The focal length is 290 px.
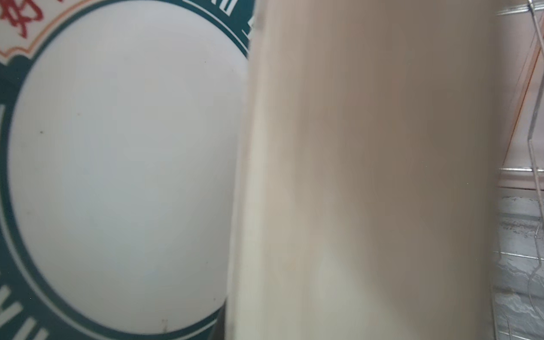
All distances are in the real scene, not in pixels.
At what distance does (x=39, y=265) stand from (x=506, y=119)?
1.467 ft

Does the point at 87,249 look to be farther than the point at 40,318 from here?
Yes

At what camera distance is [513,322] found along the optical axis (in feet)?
1.17

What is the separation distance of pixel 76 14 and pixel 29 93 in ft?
0.11

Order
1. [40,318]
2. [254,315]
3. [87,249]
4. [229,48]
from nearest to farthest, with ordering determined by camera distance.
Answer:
1. [254,315]
2. [40,318]
3. [87,249]
4. [229,48]

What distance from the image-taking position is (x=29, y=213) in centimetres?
9.4

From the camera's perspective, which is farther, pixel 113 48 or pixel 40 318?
pixel 113 48

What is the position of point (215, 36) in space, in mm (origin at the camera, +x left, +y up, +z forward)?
(33, 72, 158)

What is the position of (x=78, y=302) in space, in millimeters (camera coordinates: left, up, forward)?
(68, -43, 105)

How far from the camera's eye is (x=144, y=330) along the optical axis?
12.5cm

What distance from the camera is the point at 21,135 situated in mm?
92

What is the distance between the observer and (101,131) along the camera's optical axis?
0.387ft

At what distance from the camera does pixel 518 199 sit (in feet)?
1.35

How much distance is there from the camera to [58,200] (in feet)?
0.34

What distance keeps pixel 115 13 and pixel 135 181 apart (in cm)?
6.9

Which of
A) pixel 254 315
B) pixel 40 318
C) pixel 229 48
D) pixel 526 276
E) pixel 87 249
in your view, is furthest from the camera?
pixel 526 276

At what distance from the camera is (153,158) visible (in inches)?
5.36

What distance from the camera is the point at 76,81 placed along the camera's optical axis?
108 millimetres

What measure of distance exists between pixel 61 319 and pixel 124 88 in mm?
84

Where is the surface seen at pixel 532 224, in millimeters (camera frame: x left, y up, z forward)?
(-334, -63, 393)

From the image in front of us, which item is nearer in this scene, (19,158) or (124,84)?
(19,158)
